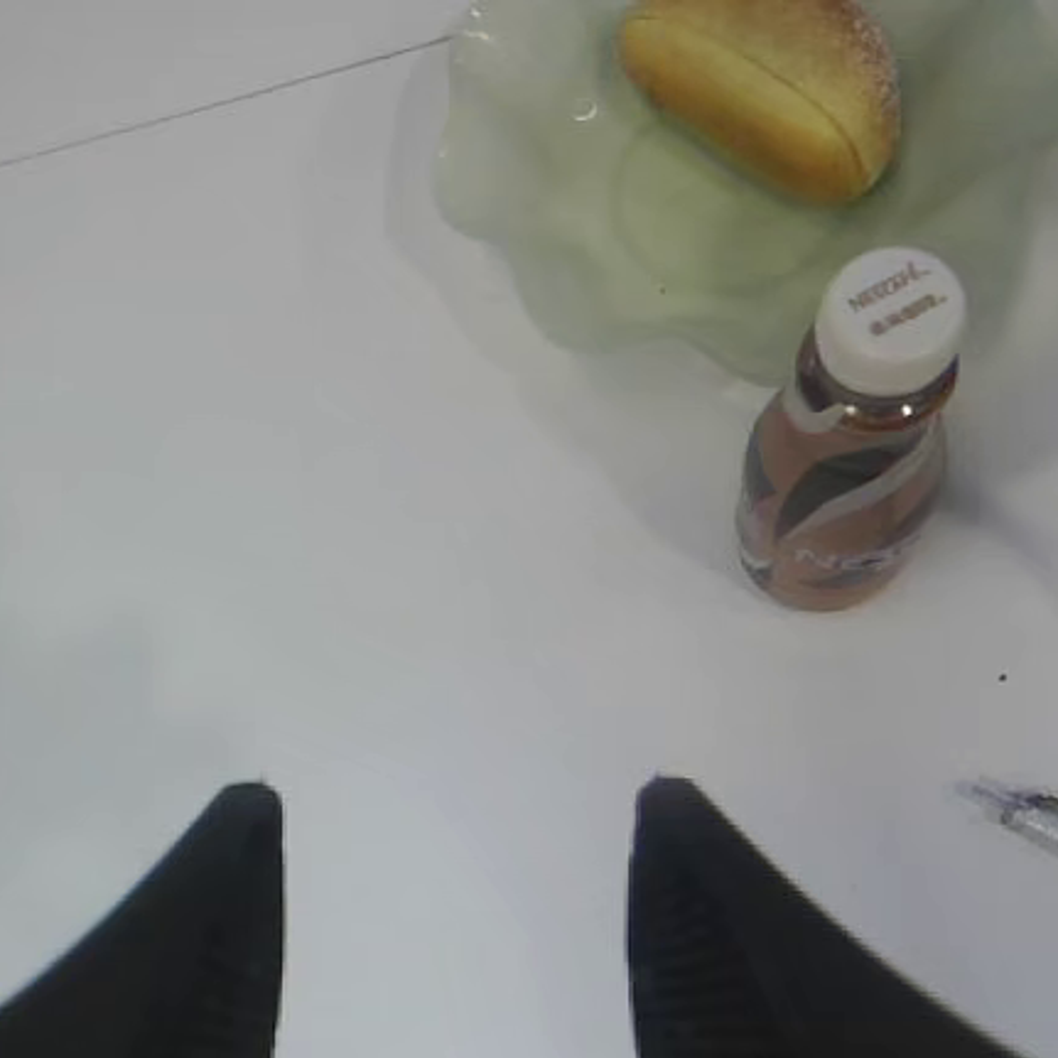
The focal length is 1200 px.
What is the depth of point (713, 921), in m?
0.091
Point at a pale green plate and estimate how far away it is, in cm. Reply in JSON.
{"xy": [541, 236], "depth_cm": 46.9}
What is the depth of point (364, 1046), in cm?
40.1
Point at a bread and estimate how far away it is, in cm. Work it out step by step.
Position in the image: (764, 89)
Edge pixels: (654, 103), (899, 103)
Span in pixels = 899 - 654 = 245 px
Real span ≈ 9.1 cm
Depth = focal length · real span / span in pixels = 1200 · 9.1 / 245 = 44.6 cm
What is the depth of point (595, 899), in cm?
40.3
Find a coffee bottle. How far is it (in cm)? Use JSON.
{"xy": [855, 450], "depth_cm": 31.3}
